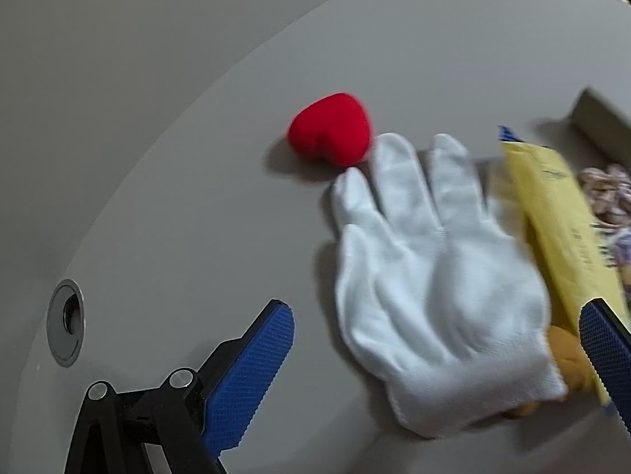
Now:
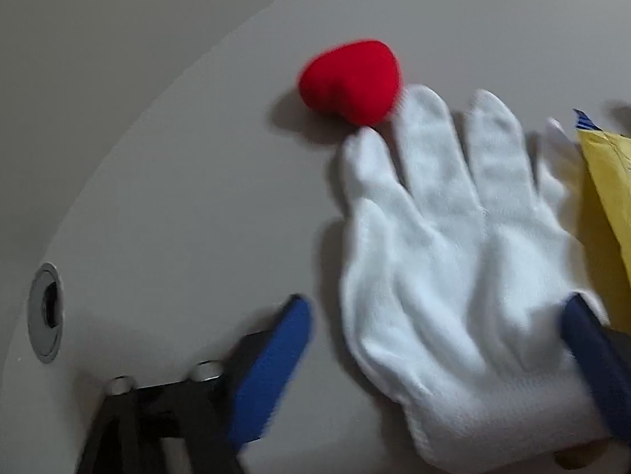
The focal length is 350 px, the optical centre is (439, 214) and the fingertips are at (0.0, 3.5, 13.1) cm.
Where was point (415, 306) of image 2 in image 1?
[391, 305]
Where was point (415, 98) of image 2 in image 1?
[386, 143]
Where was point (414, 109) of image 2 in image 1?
[385, 151]
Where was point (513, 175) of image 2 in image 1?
[466, 199]
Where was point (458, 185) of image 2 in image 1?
[422, 210]
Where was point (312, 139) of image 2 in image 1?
[307, 179]
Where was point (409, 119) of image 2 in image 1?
[382, 160]
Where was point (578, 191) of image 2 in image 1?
[517, 201]
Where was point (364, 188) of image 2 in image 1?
[351, 216]
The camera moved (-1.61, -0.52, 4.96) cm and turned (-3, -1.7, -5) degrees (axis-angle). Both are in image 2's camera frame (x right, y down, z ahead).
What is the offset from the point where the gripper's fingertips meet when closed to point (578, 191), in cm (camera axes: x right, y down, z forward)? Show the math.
Match in image 1: (517, 201)
Lens distortion: too large to triangulate
Estimated depth ≈ 14.0 cm
Right of the camera ≈ 5.9 cm
Down from the camera ≈ -1.0 cm
Offset = (right, down, depth) − fingertips = (5.9, -1.0, 14.0) − (0.0, 3.5, 13.1) = (5.9, -4.5, 0.9) cm
If I closed now, would that point be between the fingertips? no
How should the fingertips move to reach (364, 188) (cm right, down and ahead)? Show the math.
Match in image 1: (351, 216)
Lens distortion: small
With the camera's turn undone = (351, 216) rotated by (3, 1.7, 5) degrees = (363, 191)
Parallax in y = 191 − 188 = 3 px, too small to triangulate
Estimated depth ≈ 13.6 cm
Right of the camera = (x − centre x) × depth ÷ focal length = (364 − 439) × 13.6 ÷ 350 = -2.9 cm
Down from the camera = (y − centre y) × depth ÷ focal length = (188 − 214) × 13.6 ÷ 350 = -1.0 cm
Offset = (right, down, depth) − fingertips = (-2.9, -1.0, 13.6) − (0.0, 3.5, 13.1) = (-2.9, -4.5, 0.5) cm
If I closed now, would that point be between the fingertips? no
